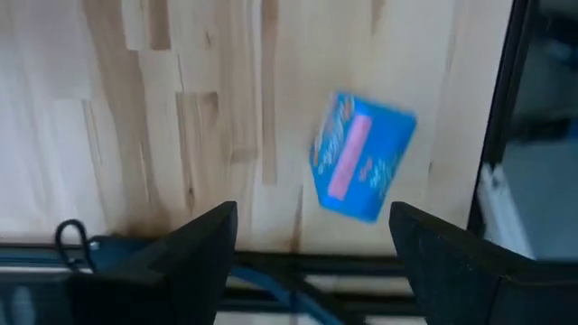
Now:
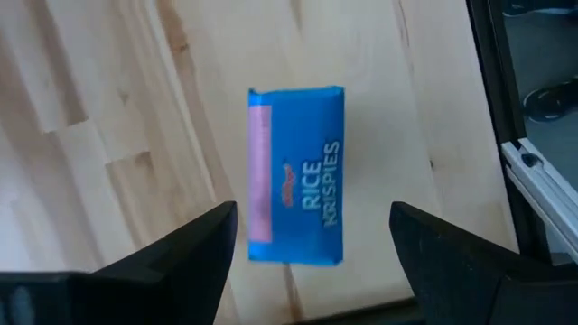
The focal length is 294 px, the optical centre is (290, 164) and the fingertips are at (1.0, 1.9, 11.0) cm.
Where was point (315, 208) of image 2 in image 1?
[376, 187]
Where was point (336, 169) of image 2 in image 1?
[393, 167]
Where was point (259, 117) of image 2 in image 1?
[362, 123]
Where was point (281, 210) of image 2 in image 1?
[355, 183]
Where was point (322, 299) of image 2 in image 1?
[319, 239]
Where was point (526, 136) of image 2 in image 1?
[501, 162]
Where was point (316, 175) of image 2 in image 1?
[383, 168]
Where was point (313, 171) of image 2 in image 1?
[382, 165]
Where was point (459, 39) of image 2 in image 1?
[486, 77]
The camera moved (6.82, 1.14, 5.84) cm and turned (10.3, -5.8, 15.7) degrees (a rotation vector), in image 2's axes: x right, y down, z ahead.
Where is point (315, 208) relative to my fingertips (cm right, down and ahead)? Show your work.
In image 1: (376, 187)
Lens distortion: small
Without the rotation = (376, 187) rotated by (-10.3, 5.8, -15.7) degrees = (422, 212)
Shift in x = 422 − 315 = 107 px
Pixels from centre = 422 − 290 = 132 px
Depth = (focal length × move right − pixels from centre × move ahead) ÷ shift = (294 × 6.82 − 132 × 5.84) ÷ 107 = (2005.08 − 770.88) ÷ 107 = 1234.2 ÷ 107 = 11.5 cm
Right of the camera = (x − centre x) × depth ÷ focal length = (315 − 290) × 11.5 ÷ 294 = 1.0 cm
Down from the camera = (y − centre y) × depth ÷ focal length = (208 − 164) × 11.5 ÷ 294 = 1.7 cm
From the fingertips = (right, down, depth) − fingertips = (1.0, 1.7, 11.5) − (1.0, 1.9, 11.0) = (0.0, -0.2, 0.5) cm
Would the fingertips close on that exact spot? maybe
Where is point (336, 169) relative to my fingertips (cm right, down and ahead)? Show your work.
In image 1: (393, 167)
Lens distortion: small
Without the rotation = (393, 167) rotated by (-10.3, 5.8, -15.7) degrees = (433, 187)
Shift in x = 433 − 336 = 97 px
Pixels from centre = 433 − 290 = 143 px
Depth = (focal length × move right − pixels from centre × move ahead) ÷ shift = (294 × 6.82 − 143 × 5.84) ÷ 97 = (2005.08 − 835.12) ÷ 97 = 1169.96 ÷ 97 = 12.1 cm
Right of the camera = (x − centre x) × depth ÷ focal length = (336 − 290) × 12.1 ÷ 294 = 1.9 cm
Down from the camera = (y − centre y) × depth ÷ focal length = (169 − 164) × 12.1 ÷ 294 = 0.2 cm
From the fingertips = (right, down, depth) − fingertips = (1.9, 0.2, 12.1) − (1.0, 1.9, 11.0) = (0.9, -1.7, 1.1) cm
Would the fingertips close on that exact spot? no
